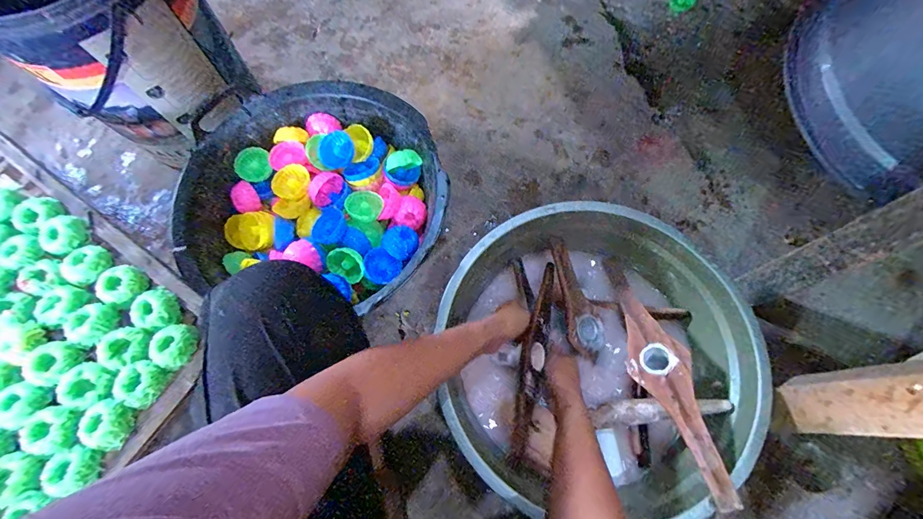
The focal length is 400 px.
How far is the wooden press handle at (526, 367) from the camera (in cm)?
57.0
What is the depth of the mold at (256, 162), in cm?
68.2
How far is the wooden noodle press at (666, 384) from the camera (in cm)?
54.1
